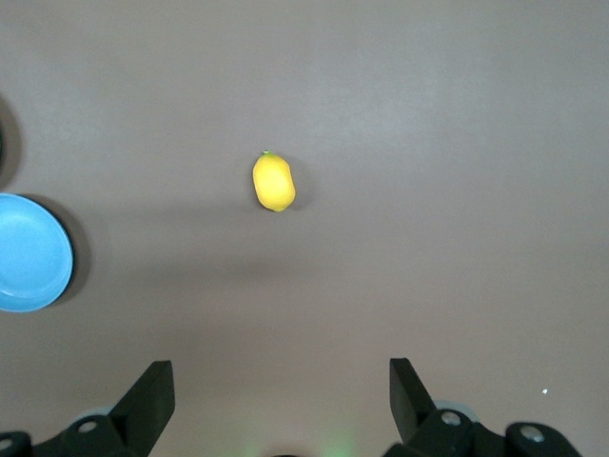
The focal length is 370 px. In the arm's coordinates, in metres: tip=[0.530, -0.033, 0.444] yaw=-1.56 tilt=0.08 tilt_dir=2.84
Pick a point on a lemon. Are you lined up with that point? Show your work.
Lemon: pixel (276, 190)
Where the gripper would land: (303, 214)
Error right in the image ≈ -0.038 m
Error up in the image ≈ 0.044 m
Image right, in the arm's axes = (cos(yaw), sin(yaw)) = (cos(-1.56), sin(-1.56)) = (0.011, -1.000)
Image up, in the arm's axes = (-sin(yaw), cos(yaw)) = (1.000, 0.011)
Move = error right × image right + error up × image up = -0.038 × (0.011, -1.000) + 0.044 × (1.000, 0.011) = (0.044, 0.038) m
Goal = tip + move = (0.530, -0.033) + (0.044, 0.038) = (0.574, 0.005) m
Distance to move = √(0.044² + 0.038²) = 0.058 m
Lined up (within 0.02 m)? 0.058 ≥ 0.02, so no
